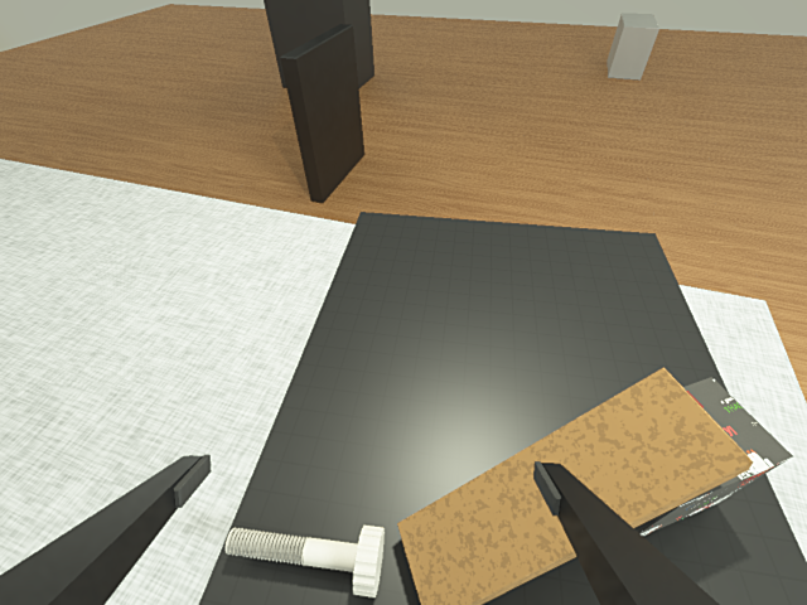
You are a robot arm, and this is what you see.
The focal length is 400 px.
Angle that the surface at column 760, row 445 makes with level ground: 0 deg
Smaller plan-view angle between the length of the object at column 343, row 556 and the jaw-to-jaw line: 6 deg
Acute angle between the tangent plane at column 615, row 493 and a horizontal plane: 32 deg
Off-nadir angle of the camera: 44 deg
